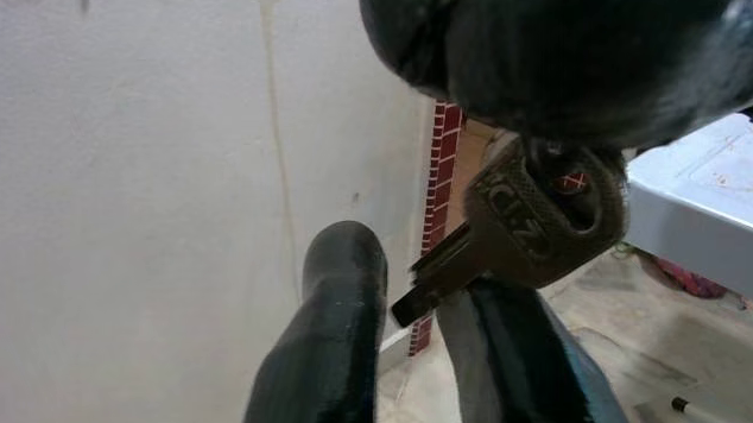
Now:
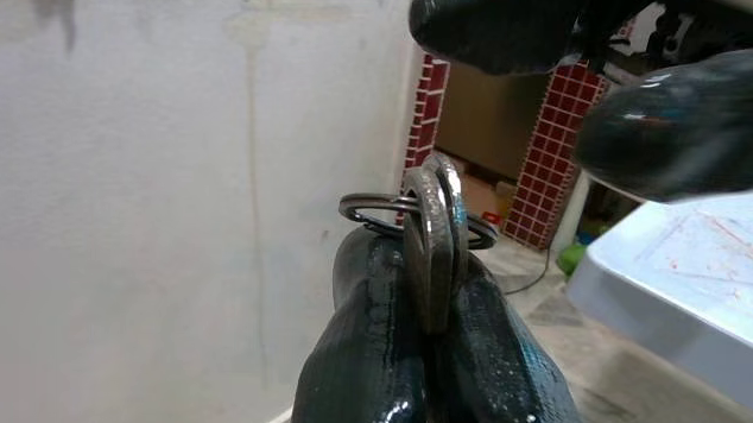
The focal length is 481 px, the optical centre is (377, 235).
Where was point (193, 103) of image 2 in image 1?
[211, 62]
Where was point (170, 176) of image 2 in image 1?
[194, 138]
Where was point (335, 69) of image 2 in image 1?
[354, 23]
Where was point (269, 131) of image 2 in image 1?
[290, 90]
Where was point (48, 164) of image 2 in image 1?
[74, 127]
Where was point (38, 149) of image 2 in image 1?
[64, 111]
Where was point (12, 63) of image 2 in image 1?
[30, 25]
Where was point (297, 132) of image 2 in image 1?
[320, 90]
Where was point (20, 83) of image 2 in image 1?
[40, 45]
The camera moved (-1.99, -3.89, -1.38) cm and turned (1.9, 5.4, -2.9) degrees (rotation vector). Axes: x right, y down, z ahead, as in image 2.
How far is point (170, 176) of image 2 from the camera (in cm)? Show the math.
In image 1: (194, 138)
Lens distortion: small
Corrected for the turn = (194, 138) rotated by (-1.9, -5.4, 2.9) degrees = (146, 140)
Disparity in y = 140 - 176 = -36 px
Pixels from centre = 140 - 235 = -95 px
Depth = (focal length * move down - pixels from centre * move ahead) / disparity = (481 * (-3.89) - (-95) * (-1.38)) / (-36) = (-1871.09 - 131.1) / (-36) = -2002.19 / (-36) = 55.6 cm
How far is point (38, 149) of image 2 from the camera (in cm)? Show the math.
In image 1: (64, 111)
Lens distortion: small
Corrected for the turn = (64, 111) rotated by (-1.9, -5.4, 2.9) degrees = (5, 102)
Disparity in y = 102 - 149 = -47 px
Pixels from centre = 102 - 235 = -133 px
Depth = (focal length * move down - pixels from centre * move ahead) / disparity = (481 * (-3.89) - (-133) * (-1.38)) / (-47) = (-1871.09 - 183.54) / (-47) = -2054.63 / (-47) = 43.7 cm
